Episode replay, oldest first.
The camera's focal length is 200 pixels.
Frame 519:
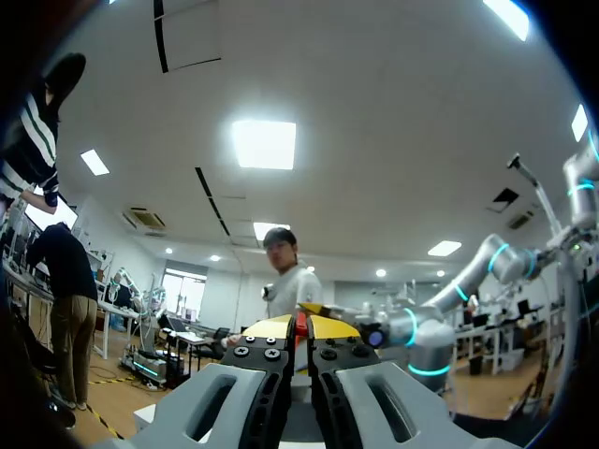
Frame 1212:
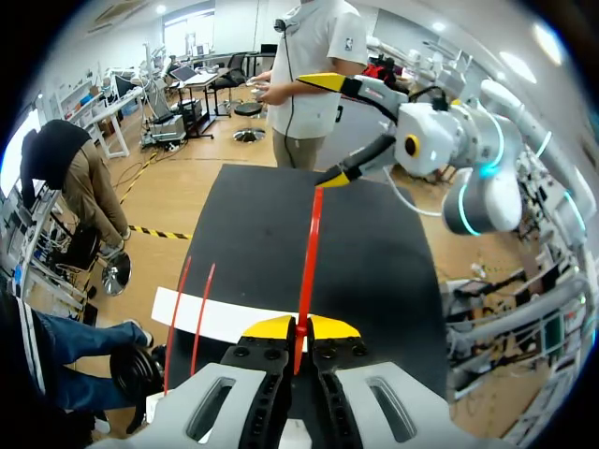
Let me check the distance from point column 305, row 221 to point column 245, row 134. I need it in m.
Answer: 2.00 m
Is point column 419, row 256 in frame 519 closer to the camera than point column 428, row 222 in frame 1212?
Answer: Nope
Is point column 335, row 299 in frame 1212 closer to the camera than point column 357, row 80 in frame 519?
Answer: Yep
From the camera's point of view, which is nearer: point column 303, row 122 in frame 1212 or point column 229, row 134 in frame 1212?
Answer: Point column 303, row 122 in frame 1212
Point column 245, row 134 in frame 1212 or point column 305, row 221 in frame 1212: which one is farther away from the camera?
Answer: Point column 245, row 134 in frame 1212
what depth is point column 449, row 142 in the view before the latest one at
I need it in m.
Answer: 1.51 m
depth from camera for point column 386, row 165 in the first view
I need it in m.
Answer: 1.93 m
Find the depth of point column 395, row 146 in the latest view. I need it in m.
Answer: 0.22 m
